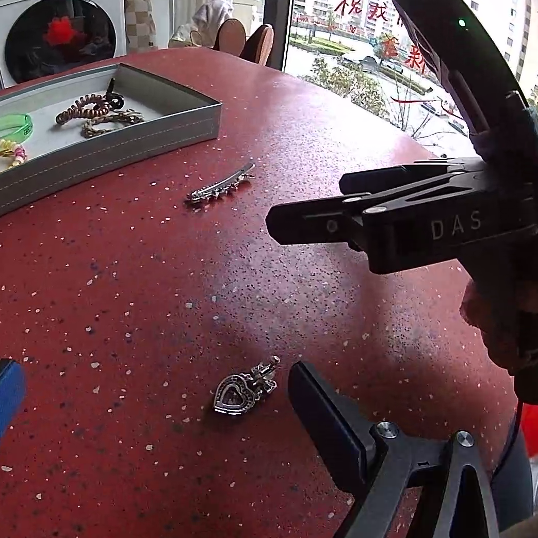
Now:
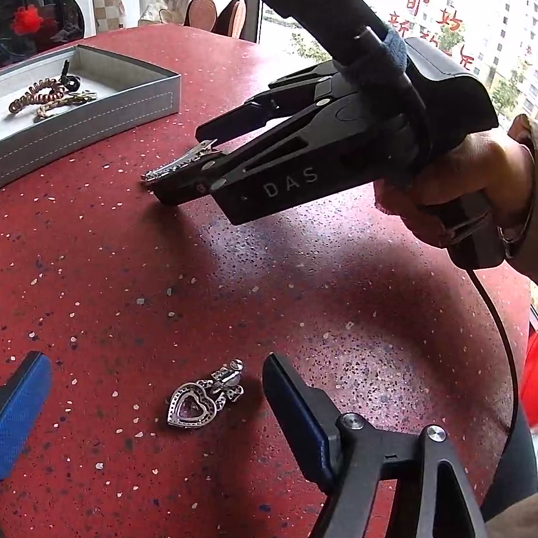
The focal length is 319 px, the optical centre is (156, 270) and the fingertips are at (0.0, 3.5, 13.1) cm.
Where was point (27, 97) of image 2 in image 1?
[74, 110]
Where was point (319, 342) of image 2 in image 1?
[339, 349]
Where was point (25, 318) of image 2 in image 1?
[81, 313]
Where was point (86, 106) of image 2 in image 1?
[136, 126]
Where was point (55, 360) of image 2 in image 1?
[111, 353]
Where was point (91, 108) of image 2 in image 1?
[140, 128]
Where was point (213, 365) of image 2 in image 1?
[252, 362]
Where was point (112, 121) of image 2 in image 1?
[159, 142]
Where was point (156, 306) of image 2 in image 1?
[203, 310]
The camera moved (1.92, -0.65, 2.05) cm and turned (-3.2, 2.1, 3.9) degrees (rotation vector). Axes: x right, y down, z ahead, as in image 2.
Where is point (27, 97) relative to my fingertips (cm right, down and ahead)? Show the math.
In image 1: (74, 110)
Lens distortion: too large to triangulate
Estimated depth ~ 25.6 cm
Right of the camera ~ -12.4 cm
Down from the camera ~ -16.6 cm
From the fingertips = (right, down, depth) - fingertips = (-12.4, -16.6, 25.6) - (0.0, 3.5, 13.1) = (-12.4, -20.1, 12.5) cm
Between the fingers? no
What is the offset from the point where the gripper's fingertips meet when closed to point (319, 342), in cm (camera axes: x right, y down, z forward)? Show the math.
In image 1: (339, 349)
Lens distortion: noticeable, but triangulation still works here
Corrected for the turn = (339, 349) rotated by (3.2, -2.1, -3.9) degrees = (326, 317)
Disparity in y = 317 - 342 = -25 px
Pixels from centre = 317 - 270 = 47 px
Depth = (focal length * move down - pixels from centre * move ahead) / disparity = (319 * (-0.65) - 47 * 2.05) / (-25) = (-207.35 - 96.35) / (-25) = -303.7 / (-25) = 12.1 cm
Right of the camera ~ 7.0 cm
Down from the camera ~ 3.1 cm
From the fingertips = (right, down, depth) - fingertips = (7.0, 3.1, 12.1) - (0.0, 3.5, 13.1) = (7.0, -0.4, -1.0) cm
Between the fingers? no
